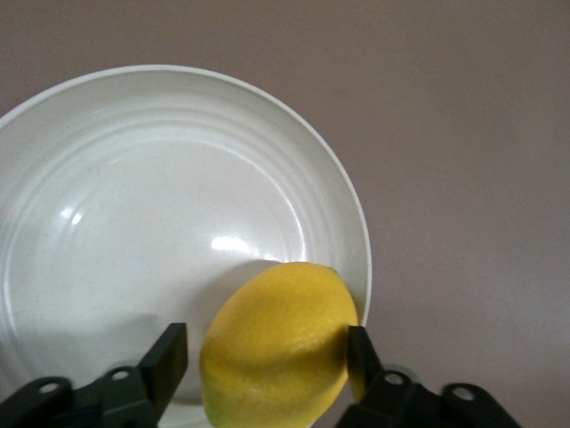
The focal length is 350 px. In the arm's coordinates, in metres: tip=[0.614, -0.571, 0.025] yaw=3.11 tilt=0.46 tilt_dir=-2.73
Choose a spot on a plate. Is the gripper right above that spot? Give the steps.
Plate: pixel (158, 183)
Spot straight below the gripper: (266, 348)
Gap right in the picture ~ -0.049 m
Gap up in the picture ~ 0.082 m
Picture right, in the arm's axes = (cos(yaw), sin(yaw)) = (cos(3.11), sin(3.11)) = (-1.000, 0.032)
Picture up, in the arm's axes = (-sin(yaw), cos(yaw)) = (-0.032, -1.000)
Move = gap right * picture right + gap up * picture up = -0.049 * (-1.000, 0.032) + 0.082 * (-0.032, -1.000) = (0.046, -0.084) m
New position = tip + move = (0.614, -0.571) + (0.046, -0.084) = (0.660, -0.655) m
Distance to move = sqrt(0.046**2 + (-0.084)**2) = 0.096 m
Lined up (within 0.02 m)? 0.096 >= 0.02, so no
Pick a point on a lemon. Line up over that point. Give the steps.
Lemon: pixel (273, 349)
Spot straight below the gripper: (266, 348)
Gap right in the picture ~ -0.006 m, after correcting for the viewing angle (in raw pixels, the point is right of the landing spot)
Gap up in the picture ~ 0.006 m
Picture right, in the arm's axes = (cos(yaw), sin(yaw)) = (cos(3.11), sin(3.11)) = (-1.000, 0.032)
Picture up, in the arm's axes = (-sin(yaw), cos(yaw)) = (-0.032, -1.000)
Move = gap right * picture right + gap up * picture up = -0.006 * (-1.000, 0.032) + 0.006 * (-0.032, -1.000) = (0.006, -0.006) m
New position = tip + move = (0.614, -0.571) + (0.006, -0.006) = (0.620, -0.577) m
Distance to move = sqrt(0.006**2 + (-0.006)**2) = 0.008 m
Lined up already (within 0.02 m)? 0.008 < 0.02, so yes
